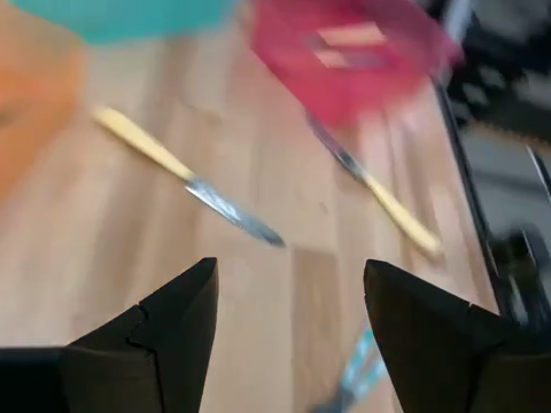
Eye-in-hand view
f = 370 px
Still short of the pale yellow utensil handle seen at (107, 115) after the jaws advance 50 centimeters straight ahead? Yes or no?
No

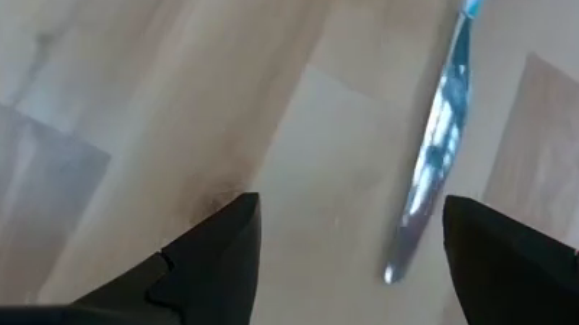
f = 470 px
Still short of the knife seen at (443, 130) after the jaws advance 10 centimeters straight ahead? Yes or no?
No

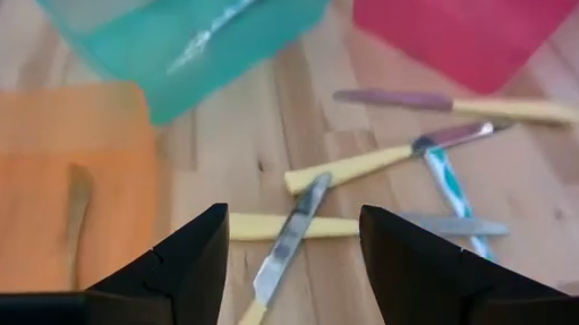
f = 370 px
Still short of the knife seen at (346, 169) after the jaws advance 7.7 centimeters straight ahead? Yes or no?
Yes

